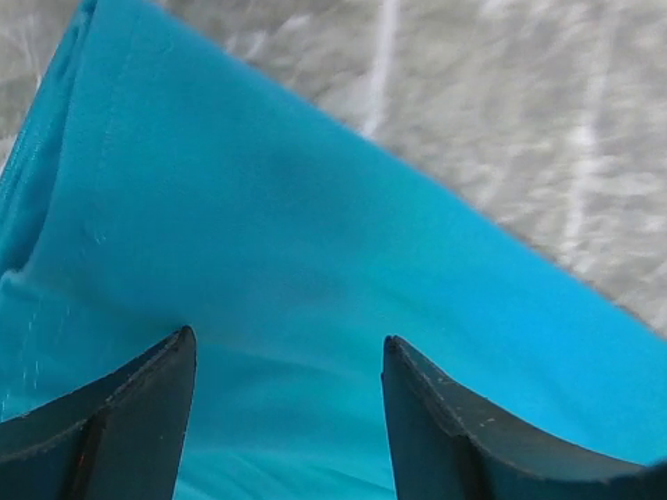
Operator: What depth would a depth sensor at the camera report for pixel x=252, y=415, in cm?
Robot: Roughly 20.2 cm.
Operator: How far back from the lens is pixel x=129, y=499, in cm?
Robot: That's 9.4 cm.
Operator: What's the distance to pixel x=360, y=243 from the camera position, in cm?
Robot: I'd say 20.1 cm.
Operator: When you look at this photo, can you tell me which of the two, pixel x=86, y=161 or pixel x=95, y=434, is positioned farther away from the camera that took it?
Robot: Pixel x=86, y=161 lies farther out.
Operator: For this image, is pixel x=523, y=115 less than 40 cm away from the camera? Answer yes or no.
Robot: yes
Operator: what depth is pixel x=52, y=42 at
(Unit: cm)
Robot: 14.2 cm.
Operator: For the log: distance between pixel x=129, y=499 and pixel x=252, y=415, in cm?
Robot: They're about 10.9 cm apart.
